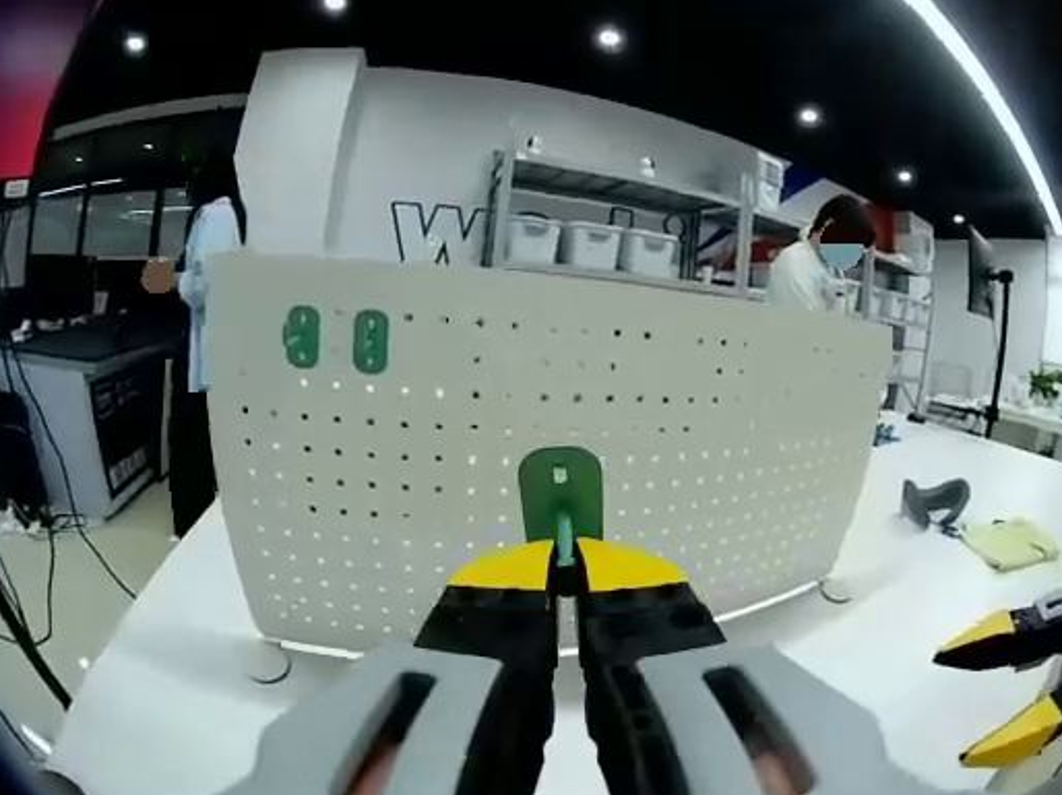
how wide would u say the green hook assembly at pixel column 560, row 496 is
[cm] -> About 2.3 centimeters, judging by the image.
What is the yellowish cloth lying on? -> It is lying on the white table.
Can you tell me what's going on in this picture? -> A gripper with yellow-tipped jaws is holding a green piece up to a pale perforated board on a white table, with people and storage shelves in the background.
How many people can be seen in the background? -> Two people
